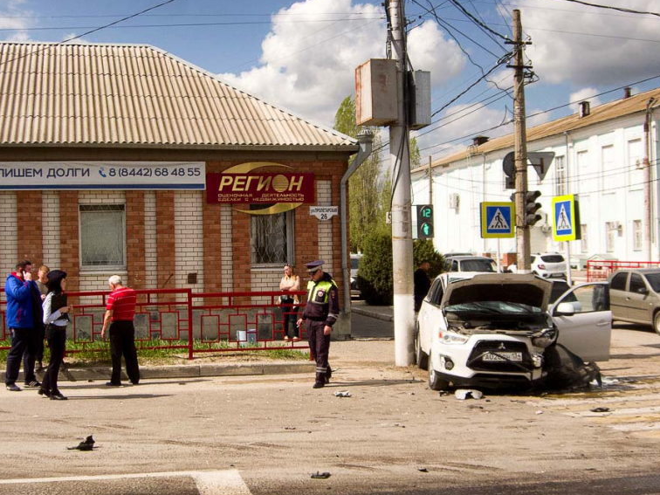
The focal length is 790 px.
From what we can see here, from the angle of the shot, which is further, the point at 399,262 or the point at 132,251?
the point at 132,251

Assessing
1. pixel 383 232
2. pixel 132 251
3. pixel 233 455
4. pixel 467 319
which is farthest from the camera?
pixel 383 232

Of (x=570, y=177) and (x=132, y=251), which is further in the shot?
(x=570, y=177)

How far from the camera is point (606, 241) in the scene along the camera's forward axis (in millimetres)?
44363

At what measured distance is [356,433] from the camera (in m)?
7.92

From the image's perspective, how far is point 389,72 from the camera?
13.2 metres

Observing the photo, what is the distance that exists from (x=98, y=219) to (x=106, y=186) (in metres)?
0.81

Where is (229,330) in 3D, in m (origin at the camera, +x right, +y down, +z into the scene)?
(-1.75, 1.44, 13.68)

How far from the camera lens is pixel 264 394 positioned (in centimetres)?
1074

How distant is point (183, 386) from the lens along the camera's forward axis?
11627mm

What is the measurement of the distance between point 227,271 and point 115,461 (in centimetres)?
1074

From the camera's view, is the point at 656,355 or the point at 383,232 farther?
the point at 383,232

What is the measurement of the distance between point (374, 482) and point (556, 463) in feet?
5.54

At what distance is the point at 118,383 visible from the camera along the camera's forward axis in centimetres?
1153

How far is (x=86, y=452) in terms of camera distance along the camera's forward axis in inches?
273

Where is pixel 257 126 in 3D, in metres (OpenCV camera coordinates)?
(-1.63, -2.75, 17.91)

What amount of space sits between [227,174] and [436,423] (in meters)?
9.96

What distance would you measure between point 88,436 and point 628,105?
141ft

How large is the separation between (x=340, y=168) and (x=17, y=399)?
31.0 feet

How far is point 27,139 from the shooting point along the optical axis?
16.2 m

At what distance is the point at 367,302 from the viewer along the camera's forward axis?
2789 centimetres

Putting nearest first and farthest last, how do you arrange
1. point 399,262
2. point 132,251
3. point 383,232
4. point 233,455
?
point 233,455 → point 399,262 → point 132,251 → point 383,232

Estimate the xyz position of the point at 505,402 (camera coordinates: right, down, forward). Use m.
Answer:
(2.21, 1.94, 9.98)
